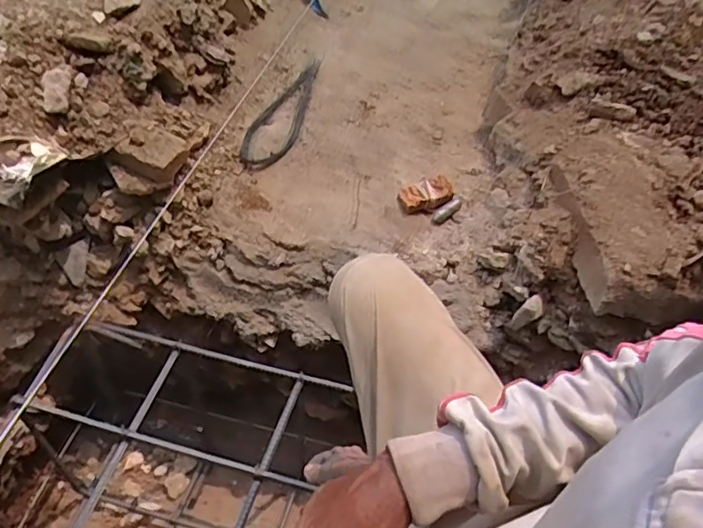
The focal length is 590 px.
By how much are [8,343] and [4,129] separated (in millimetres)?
441

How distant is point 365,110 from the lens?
140.6 centimetres

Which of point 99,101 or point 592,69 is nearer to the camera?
point 99,101

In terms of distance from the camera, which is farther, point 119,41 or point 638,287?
point 119,41

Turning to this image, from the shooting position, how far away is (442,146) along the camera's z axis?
4.454 feet

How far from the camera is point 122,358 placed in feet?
4.30

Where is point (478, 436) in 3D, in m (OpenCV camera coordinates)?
(0.093, 0.127, 0.433)

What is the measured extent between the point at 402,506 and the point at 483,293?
75.1 cm

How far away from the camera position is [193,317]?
1202mm

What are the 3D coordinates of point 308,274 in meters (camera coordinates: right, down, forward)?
(-0.083, 0.021, 1.143)

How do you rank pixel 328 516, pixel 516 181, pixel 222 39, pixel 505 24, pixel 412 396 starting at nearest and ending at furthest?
pixel 328 516, pixel 412 396, pixel 516 181, pixel 222 39, pixel 505 24

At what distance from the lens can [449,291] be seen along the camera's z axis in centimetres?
112.0

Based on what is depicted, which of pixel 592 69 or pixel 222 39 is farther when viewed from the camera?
pixel 222 39

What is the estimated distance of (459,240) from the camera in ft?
3.83

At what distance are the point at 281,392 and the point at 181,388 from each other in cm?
23.7

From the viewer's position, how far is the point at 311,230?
1.15m

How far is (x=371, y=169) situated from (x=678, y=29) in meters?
0.72

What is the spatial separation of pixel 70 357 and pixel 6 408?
6.12 inches

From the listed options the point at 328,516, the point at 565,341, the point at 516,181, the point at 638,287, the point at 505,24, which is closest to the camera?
the point at 328,516

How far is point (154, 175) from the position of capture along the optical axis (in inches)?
43.40

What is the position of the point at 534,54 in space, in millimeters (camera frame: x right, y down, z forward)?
(421, -482, 1348)

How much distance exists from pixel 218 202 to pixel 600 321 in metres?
0.75

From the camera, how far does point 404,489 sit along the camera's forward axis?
0.43m
